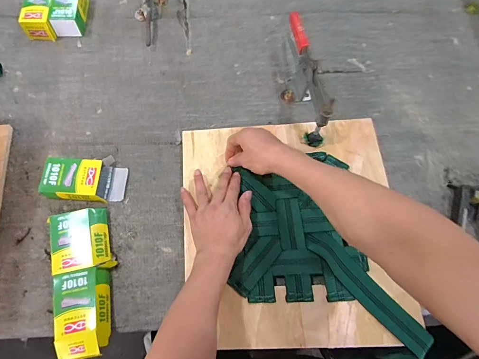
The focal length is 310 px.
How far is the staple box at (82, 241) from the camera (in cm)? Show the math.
Edge pixels: (49, 245), (110, 236)
Physical size ≈ 11.3 cm
Size in the image = √((110 − 49)² + (245 − 236)²) = 62 px
Distance from the camera = focal length × physical size / size in the image = 310 × 11.3 / 62 = 56.5 cm
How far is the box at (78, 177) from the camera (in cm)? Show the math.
Edge pixels: (41, 177), (127, 183)
Physical size ≈ 17.0 cm
Size in the image = √((127 − 41)² + (183 − 177)²) = 86 px
Distance from the camera = focal length × physical size / size in the image = 310 × 17.0 / 86 = 61.3 cm
